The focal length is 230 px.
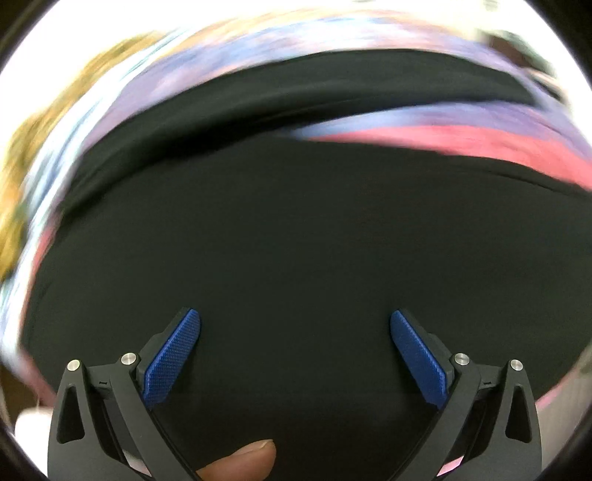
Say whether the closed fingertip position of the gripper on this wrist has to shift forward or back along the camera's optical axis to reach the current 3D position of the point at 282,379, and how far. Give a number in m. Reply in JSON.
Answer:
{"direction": "back", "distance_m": 0.040}

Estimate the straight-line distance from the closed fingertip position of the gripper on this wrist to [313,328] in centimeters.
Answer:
3.2

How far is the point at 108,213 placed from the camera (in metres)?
0.146

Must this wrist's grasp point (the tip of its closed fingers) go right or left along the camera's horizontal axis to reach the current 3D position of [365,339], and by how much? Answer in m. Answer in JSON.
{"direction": "right", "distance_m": 0.034}

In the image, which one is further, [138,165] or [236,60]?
[236,60]

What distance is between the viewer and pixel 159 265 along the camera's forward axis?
0.396 ft

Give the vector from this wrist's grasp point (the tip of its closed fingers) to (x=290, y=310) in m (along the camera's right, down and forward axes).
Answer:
(-0.001, -0.004, -0.026)

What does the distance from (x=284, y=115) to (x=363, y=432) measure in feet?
0.736

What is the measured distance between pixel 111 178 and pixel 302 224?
189mm

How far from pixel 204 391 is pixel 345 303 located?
0.083 m

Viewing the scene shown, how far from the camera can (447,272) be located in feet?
0.329

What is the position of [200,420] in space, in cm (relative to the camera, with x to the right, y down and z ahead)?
(-4.7, 8.8, 8.3)

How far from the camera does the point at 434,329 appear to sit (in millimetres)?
91

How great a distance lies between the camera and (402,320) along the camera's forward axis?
8.7cm

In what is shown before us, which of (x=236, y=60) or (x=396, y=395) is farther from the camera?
(x=236, y=60)

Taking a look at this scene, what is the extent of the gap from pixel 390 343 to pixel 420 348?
0.023 meters

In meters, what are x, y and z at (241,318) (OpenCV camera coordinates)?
(-0.025, 0.036, 0.105)

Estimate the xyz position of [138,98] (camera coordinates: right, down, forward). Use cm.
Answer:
(-29.8, -28.4, 29.7)

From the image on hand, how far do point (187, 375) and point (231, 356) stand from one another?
28 millimetres

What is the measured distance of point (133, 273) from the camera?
0.394 feet

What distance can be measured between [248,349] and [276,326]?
17 millimetres

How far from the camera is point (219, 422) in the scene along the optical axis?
0.082 meters

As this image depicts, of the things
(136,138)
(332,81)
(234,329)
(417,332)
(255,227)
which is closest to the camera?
(417,332)

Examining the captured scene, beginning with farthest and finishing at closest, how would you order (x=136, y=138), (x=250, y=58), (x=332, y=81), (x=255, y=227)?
(x=250, y=58)
(x=332, y=81)
(x=136, y=138)
(x=255, y=227)

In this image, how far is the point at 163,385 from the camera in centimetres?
6.4

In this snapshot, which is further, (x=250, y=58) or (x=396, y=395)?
(x=250, y=58)

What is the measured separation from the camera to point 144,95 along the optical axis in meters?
0.295
